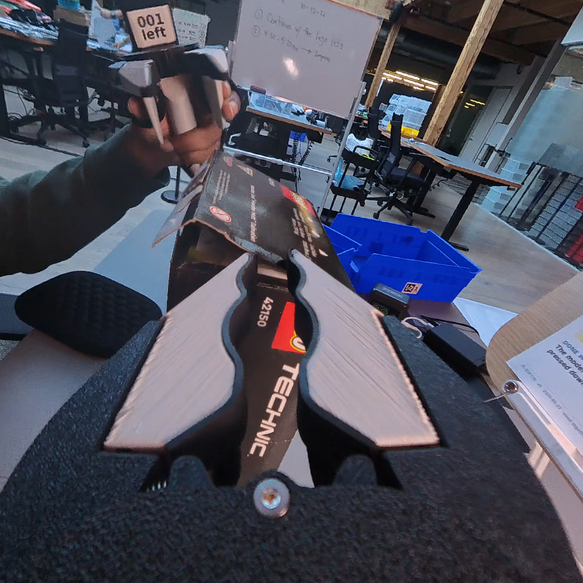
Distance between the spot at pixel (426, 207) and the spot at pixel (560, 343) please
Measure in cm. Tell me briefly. It comes to 491.6cm.
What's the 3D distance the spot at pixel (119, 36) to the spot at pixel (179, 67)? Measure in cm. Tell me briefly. My estimate is 450.2cm.
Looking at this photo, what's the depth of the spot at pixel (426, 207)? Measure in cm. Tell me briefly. 476.3cm from the camera.
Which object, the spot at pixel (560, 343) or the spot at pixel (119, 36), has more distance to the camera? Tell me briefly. The spot at pixel (119, 36) is the farther one.
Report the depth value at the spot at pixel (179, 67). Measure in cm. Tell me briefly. Close to 29.4cm.
